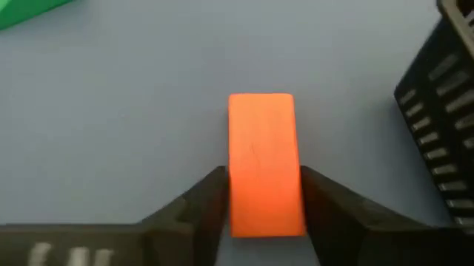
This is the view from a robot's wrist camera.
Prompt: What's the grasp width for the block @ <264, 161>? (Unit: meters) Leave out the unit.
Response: 0.028

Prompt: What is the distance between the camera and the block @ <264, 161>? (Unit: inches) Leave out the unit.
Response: 3.9

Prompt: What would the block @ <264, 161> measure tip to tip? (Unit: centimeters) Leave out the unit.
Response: 5.9

